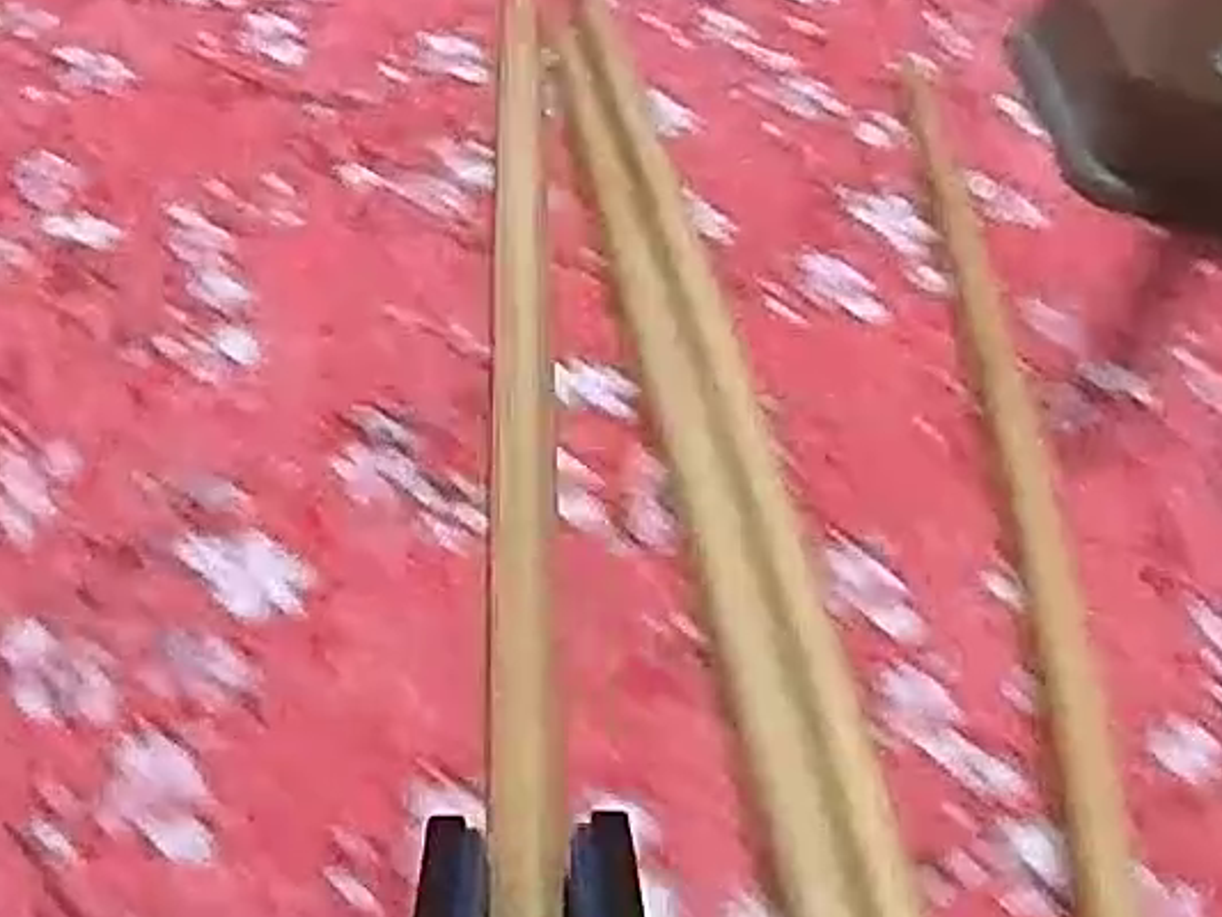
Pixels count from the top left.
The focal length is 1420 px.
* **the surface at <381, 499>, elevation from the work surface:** 0 centimeters.
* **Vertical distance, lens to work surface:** 12 centimeters.
